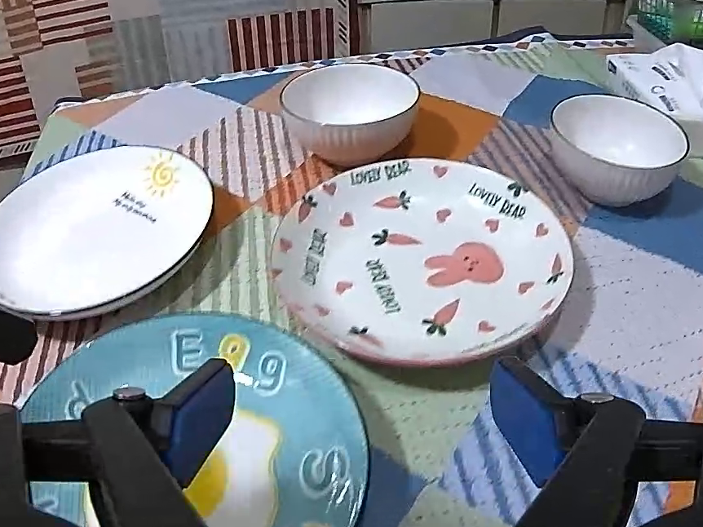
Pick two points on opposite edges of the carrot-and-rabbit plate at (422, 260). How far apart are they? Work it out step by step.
True size ≈ 19.8 cm
Opposite edges: (270, 269), (572, 255)
Size in pixels = √((572 − 270)² + (269 − 255)²) = 302 px
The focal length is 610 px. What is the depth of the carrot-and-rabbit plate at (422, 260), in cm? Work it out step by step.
Depth = focal length × true size / size in pixels = 610 × 19.8 / 302 = 40.0 cm
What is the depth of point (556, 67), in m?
0.676
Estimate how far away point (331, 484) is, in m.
0.283
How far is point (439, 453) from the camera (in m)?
0.313
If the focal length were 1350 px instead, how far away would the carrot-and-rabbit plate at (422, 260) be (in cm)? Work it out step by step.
Depth = focal length × true size / size in pixels = 1350 × 19.8 / 302 = 88.5 cm
